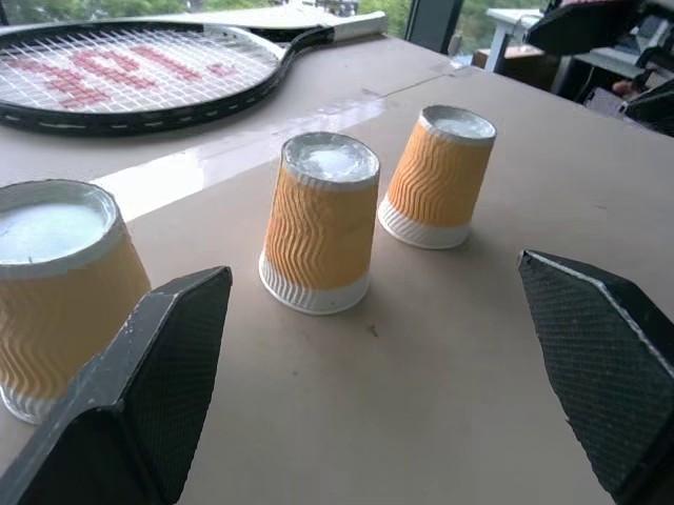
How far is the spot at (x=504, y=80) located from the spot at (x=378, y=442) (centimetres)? ~63.9 centimetres
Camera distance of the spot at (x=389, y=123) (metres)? ~0.458 metres
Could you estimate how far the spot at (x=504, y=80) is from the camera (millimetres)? ~650 millimetres
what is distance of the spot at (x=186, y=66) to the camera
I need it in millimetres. ~477 millimetres
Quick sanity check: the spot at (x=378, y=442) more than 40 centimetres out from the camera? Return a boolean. false
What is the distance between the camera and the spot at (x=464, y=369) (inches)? ~8.7 inches
